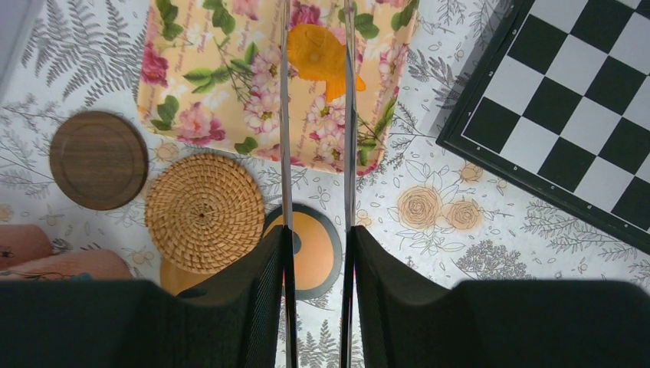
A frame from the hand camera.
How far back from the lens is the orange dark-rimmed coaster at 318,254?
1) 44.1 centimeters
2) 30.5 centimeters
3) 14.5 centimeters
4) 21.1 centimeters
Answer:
2) 30.5 centimeters
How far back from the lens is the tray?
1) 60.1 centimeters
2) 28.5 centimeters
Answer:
2) 28.5 centimeters
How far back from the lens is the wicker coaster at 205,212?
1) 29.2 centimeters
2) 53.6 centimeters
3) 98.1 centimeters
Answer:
1) 29.2 centimeters
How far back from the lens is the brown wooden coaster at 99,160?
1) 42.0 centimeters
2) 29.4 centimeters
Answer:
2) 29.4 centimeters
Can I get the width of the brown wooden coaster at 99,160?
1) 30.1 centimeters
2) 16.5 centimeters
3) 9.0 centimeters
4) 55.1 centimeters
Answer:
3) 9.0 centimeters
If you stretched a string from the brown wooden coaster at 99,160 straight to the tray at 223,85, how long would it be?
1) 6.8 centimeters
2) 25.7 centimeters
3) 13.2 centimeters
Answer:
3) 13.2 centimeters
